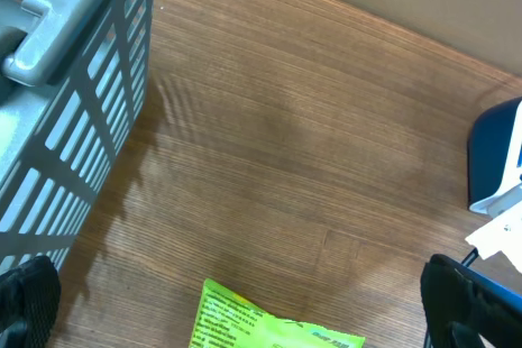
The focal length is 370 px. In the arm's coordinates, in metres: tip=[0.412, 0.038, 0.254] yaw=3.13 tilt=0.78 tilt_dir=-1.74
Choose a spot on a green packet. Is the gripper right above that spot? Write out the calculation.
Green packet: at (232, 324)
Going straight down, the gripper lands at: (195, 267)
Offset right in the picture ≈ 0.033 m
Offset up in the picture ≈ -0.047 m
Picture right, in the arm's axes = (cos(yaw), sin(yaw)) = (cos(3.13), sin(3.13)) = (-1.000, 0.012)
Picture up, in the arm's axes = (-sin(yaw), cos(yaw)) = (-0.012, -1.000)
Move = offset right × picture right + offset up × picture up = 0.033 × (-1.000, 0.012) + (-0.047) × (-0.012, -1.000) = (-0.032, 0.047) m
Target = tip + move = (0.412, 0.038) + (-0.032, 0.047) = (0.380, 0.085) m
Distance to move = √((-0.032)² + 0.047²) = 0.057 m
Lined up (within 0.02 m)? 0.057 ≥ 0.02, so no
